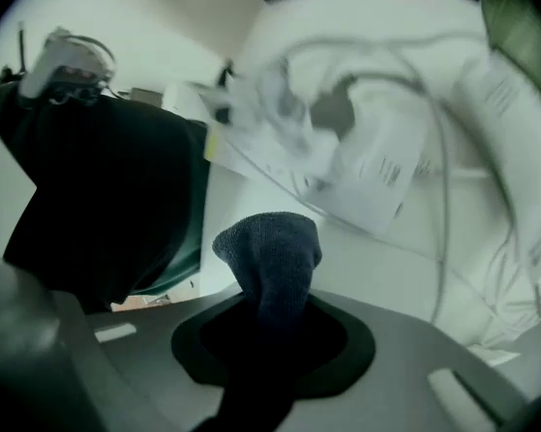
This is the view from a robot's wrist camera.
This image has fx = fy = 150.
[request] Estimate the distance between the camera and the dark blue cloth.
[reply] Close to 78 mm.
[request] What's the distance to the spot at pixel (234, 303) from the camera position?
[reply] That's 73 mm.
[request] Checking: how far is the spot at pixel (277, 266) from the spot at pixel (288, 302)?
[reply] Around 20 mm.
